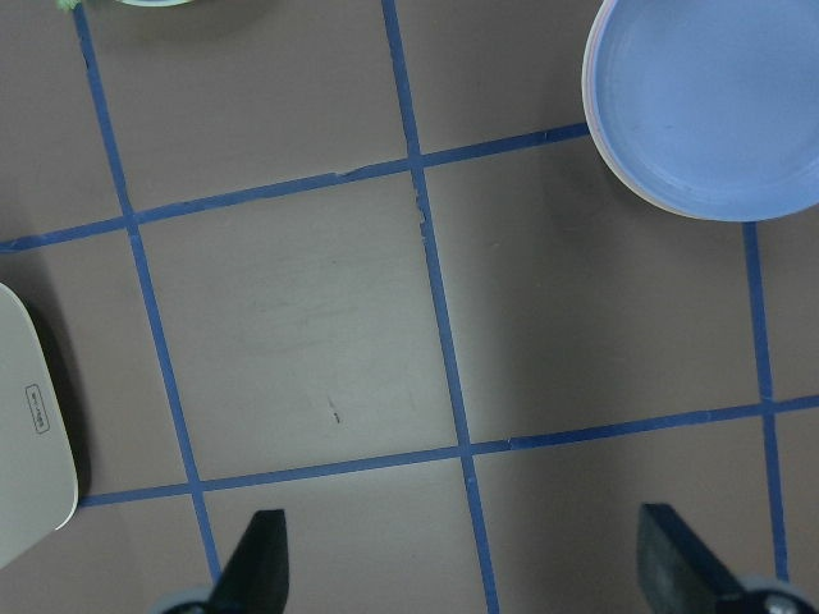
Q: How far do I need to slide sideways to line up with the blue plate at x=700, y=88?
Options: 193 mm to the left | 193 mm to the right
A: 193 mm to the right
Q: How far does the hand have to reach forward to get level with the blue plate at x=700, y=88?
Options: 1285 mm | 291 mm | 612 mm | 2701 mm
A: 291 mm
